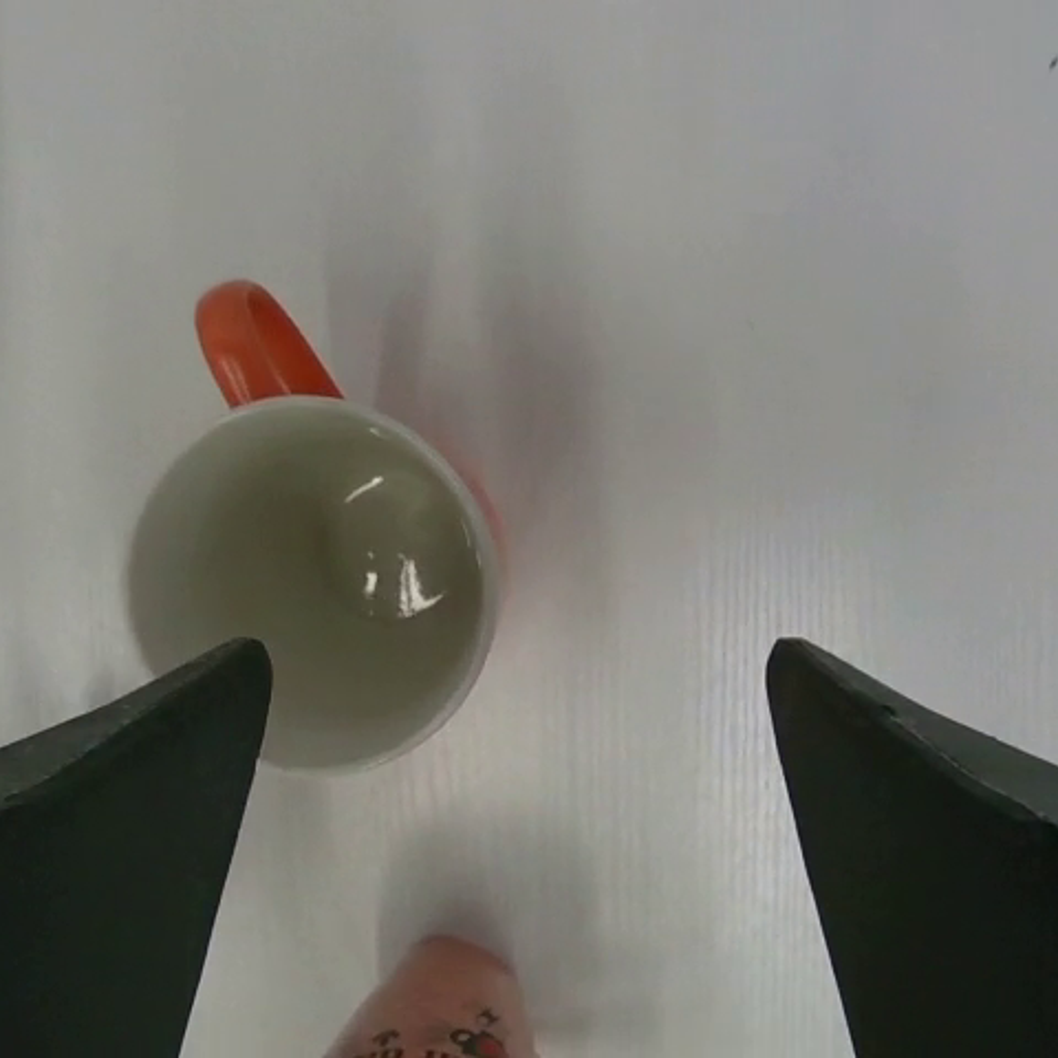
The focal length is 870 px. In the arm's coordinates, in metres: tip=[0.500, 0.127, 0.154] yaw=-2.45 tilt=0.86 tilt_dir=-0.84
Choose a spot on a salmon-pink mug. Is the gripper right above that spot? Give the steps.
Salmon-pink mug: at (309, 530)
Where the gripper would land: (539, 592)
Error right in the picture ≈ -0.069 m
Error up in the picture ≈ 0.020 m
Picture right, in the arm's axes = (cos(yaw), sin(yaw)) = (cos(-2.45), sin(-2.45)) = (-0.770, -0.638)
Picture up, in the arm's axes = (-sin(yaw), cos(yaw)) = (0.638, -0.770)
Move = error right · picture right + error up · picture up = -0.069 · (-0.770, -0.638) + 0.020 · (0.638, -0.770) = (0.066, 0.029) m
Target = tip + move = (0.500, 0.127) + (0.066, 0.029) = (0.566, 0.156) m
Length of the move = √(0.066² + 0.029²) = 0.072 m
Lined up (within 0.02 m)? 0.072 ≥ 0.02, so no
